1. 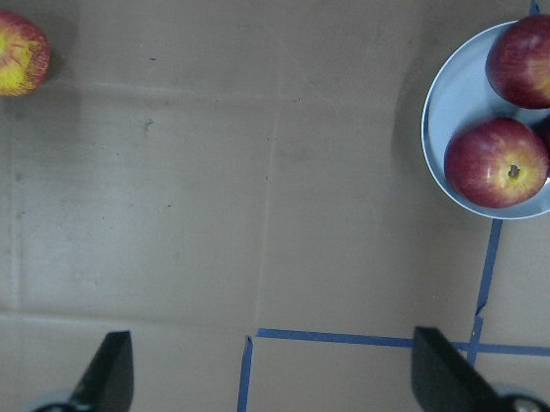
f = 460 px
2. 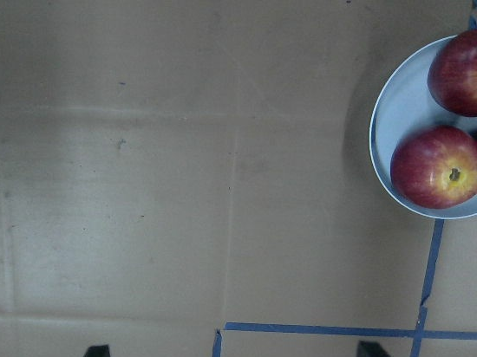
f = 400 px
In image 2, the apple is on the right.
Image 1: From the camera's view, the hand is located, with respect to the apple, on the right.
